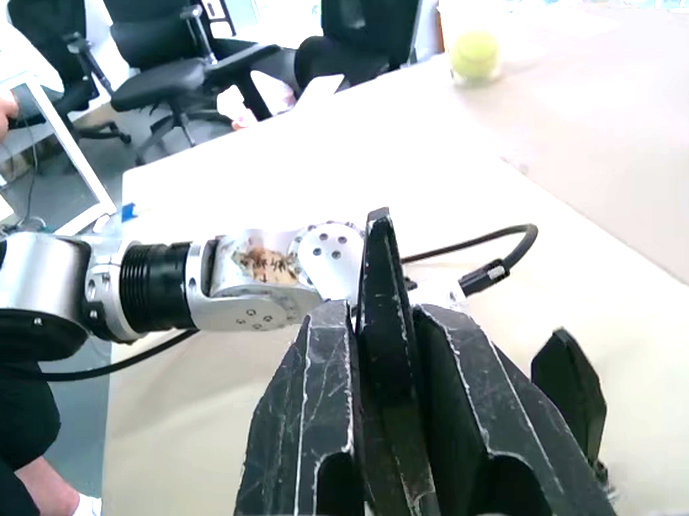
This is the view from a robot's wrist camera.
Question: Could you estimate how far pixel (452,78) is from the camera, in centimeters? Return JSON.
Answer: {"result_cm": 63.9}

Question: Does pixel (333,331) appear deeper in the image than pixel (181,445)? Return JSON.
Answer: {"result": false}

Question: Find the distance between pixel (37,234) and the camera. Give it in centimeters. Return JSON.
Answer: {"result_cm": 28.4}

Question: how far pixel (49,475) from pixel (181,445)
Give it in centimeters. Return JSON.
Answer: {"result_cm": 79.5}

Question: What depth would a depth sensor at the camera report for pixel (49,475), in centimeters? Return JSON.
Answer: {"result_cm": 89.0}

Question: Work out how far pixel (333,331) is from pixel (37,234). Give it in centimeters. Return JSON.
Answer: {"result_cm": 27.3}

